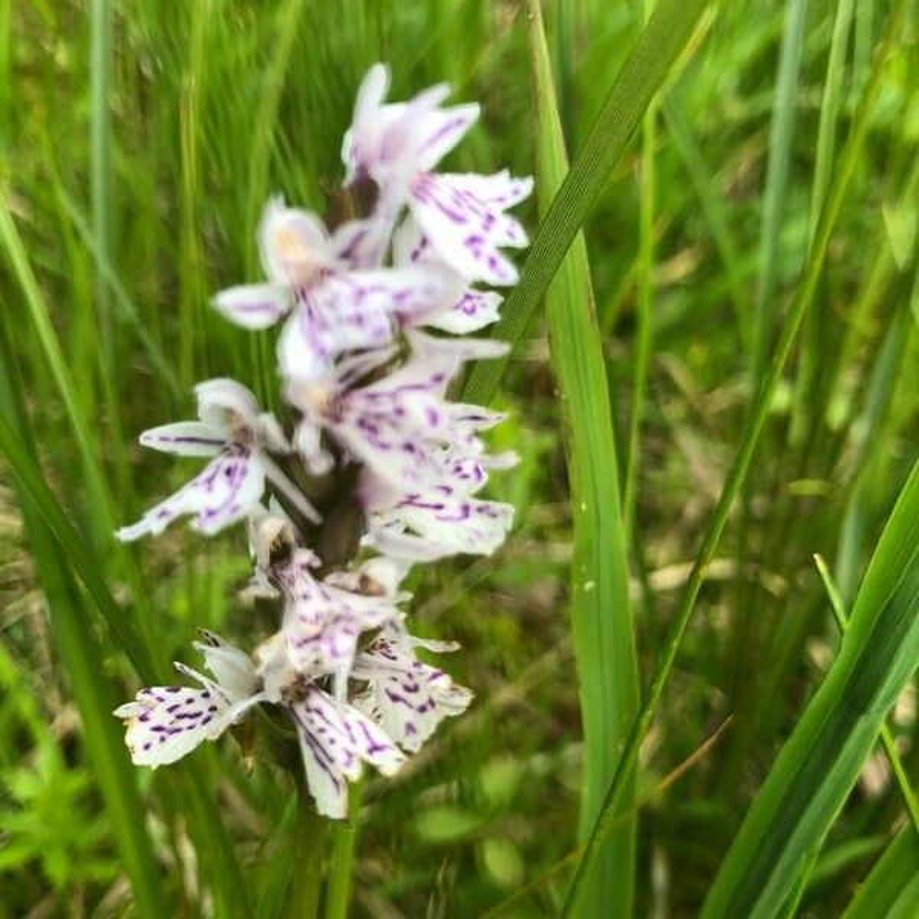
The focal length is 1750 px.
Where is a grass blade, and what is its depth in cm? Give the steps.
Pixel: (830, 731)
Opposite edges: (745, 915), (916, 467)
Span in pixels = √((916 − 745)² + (915 − 467)²) = 480 px
True span ≈ 4.6 cm
Depth = focal length × true span ÷ span in pixels = 1750 × 4.6 ÷ 480 = 16.8 cm
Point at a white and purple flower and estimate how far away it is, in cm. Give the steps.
Pixel: (336, 432)
Opposite edges: (317, 806), (428, 89)
Span in pixels = √((428 − 317)² + (806 − 89)²) = 726 px
True span ≈ 5.9 cm
Depth = focal length × true span ÷ span in pixels = 1750 × 5.9 ÷ 726 = 14.2 cm
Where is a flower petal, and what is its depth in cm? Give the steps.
Pixel: (440, 527)
Opposite edges: (368, 533), (512, 520)
Span in pixels = √((512 − 368)² + (533 − 520)²) = 145 px
True span ≈ 1.2 cm
Depth = focal length × true span ÷ span in pixels = 1750 × 1.2 ÷ 145 = 14.5 cm
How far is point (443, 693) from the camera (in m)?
0.158
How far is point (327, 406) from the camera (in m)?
0.138
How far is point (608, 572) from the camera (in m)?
0.180
